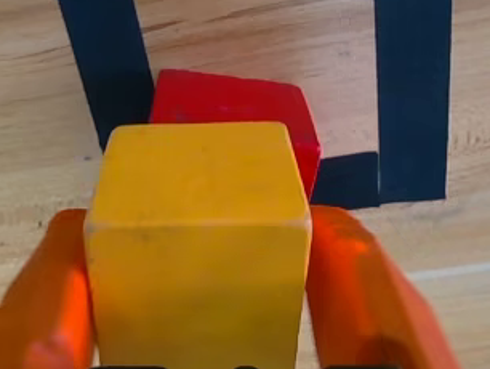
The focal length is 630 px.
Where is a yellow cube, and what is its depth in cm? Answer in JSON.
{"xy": [197, 244], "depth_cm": 11.4}
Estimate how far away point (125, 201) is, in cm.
11.8
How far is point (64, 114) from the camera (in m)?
0.18
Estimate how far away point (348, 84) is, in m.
0.18
